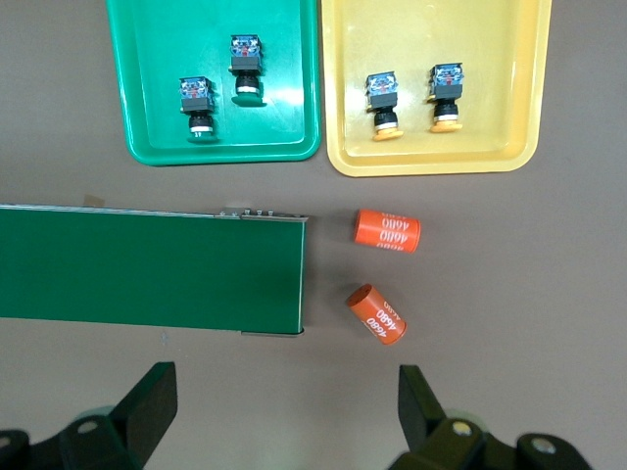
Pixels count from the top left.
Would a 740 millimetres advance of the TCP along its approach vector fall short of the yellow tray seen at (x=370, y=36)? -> no
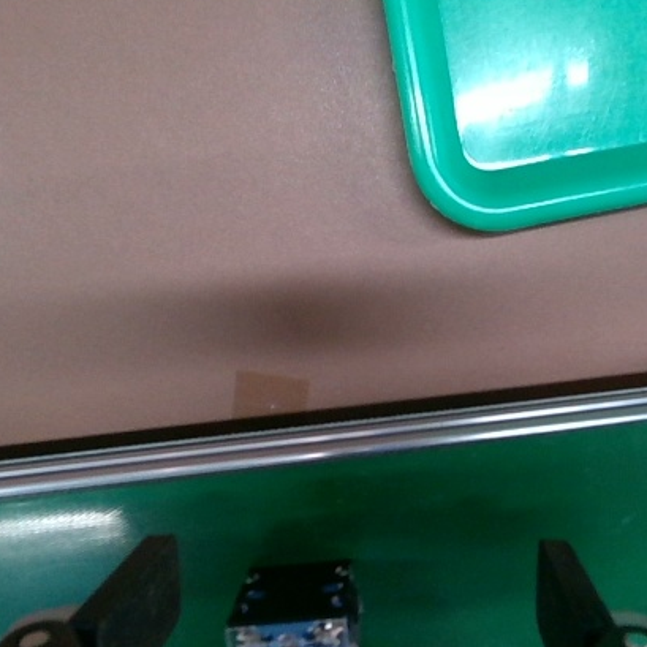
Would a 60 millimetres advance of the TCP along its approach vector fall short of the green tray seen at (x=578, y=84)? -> yes
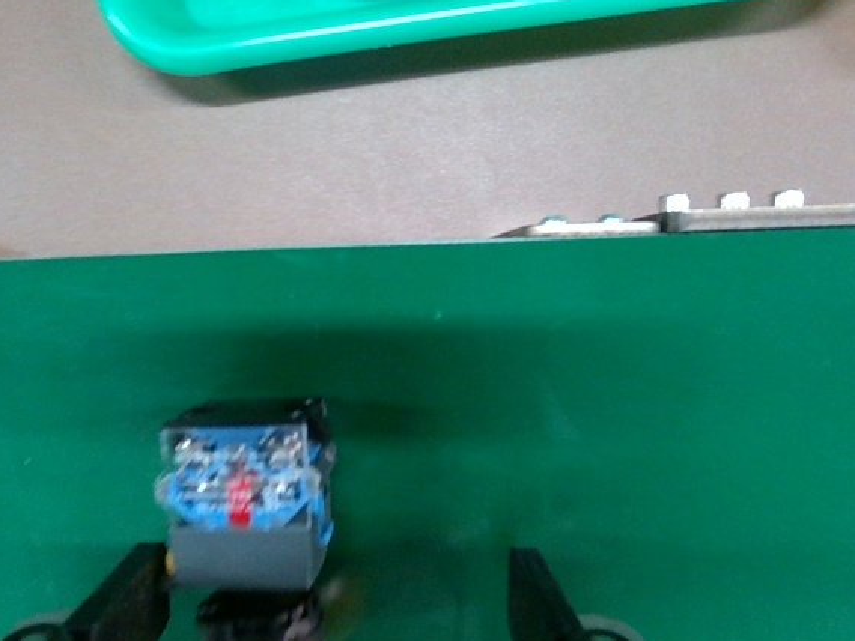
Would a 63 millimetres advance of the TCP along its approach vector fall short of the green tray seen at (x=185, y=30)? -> no
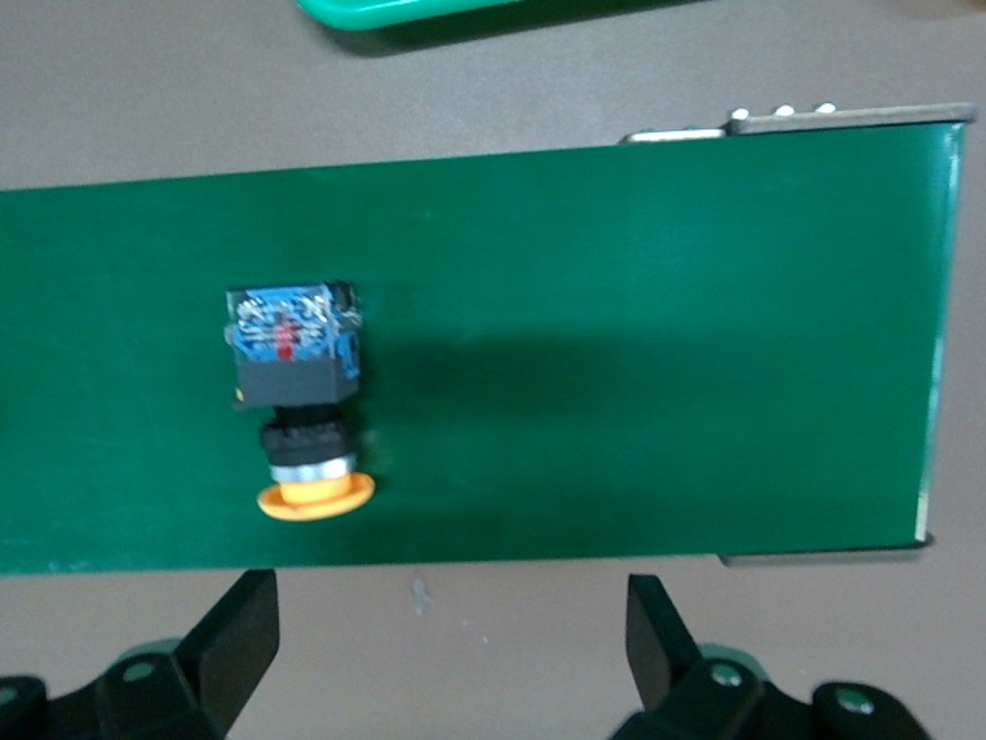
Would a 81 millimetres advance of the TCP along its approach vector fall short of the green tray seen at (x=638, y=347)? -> no
